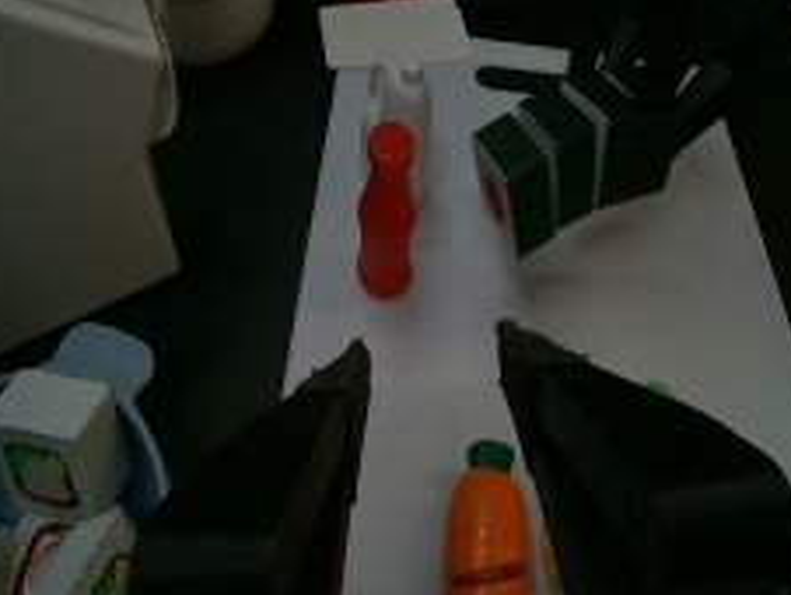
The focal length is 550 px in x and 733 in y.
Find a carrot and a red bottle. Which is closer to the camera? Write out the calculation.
Carrot: pixel (488, 530), depth ≈ 21.9 cm
Red bottle: pixel (386, 215), depth ≈ 27.3 cm
Compare the depths: 21.9 < 27.3
Closer to the camera: carrot
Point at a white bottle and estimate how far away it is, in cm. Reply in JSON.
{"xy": [397, 89], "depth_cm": 30.2}
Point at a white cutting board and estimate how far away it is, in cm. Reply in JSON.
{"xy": [677, 288], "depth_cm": 32.8}
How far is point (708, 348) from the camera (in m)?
0.31
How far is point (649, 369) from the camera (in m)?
0.30
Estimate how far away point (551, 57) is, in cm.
42.2
